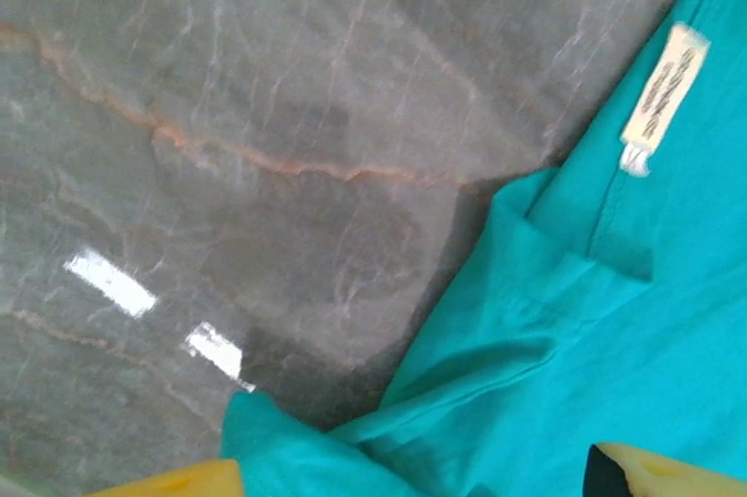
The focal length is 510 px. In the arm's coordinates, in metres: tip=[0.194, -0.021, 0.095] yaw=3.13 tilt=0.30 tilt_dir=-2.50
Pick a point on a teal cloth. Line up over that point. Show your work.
Teal cloth: at (642, 312)
Going straight down, the gripper lands at: (353, 319)
Error right in the picture: about 0.110 m
Error up in the picture: about -0.005 m
Picture right, in the arm's axes = (cos(yaw), sin(yaw)) = (cos(3.13), sin(3.13)) = (-1.000, 0.012)
Picture up, in the arm's axes = (-sin(yaw), cos(yaw)) = (-0.012, -1.000)
Move = error right * picture right + error up * picture up = 0.110 * (-1.000, 0.012) + (-0.005) * (-0.012, -1.000) = (-0.110, 0.006) m
Target = tip + move = (0.194, -0.021) + (-0.110, 0.006) = (0.084, -0.015) m
Length of the move = sqrt((-0.110)^2 + 0.006^2) = 0.110 m
Lined up to begin with (within 0.02 m)? 0.110 >= 0.02, so no
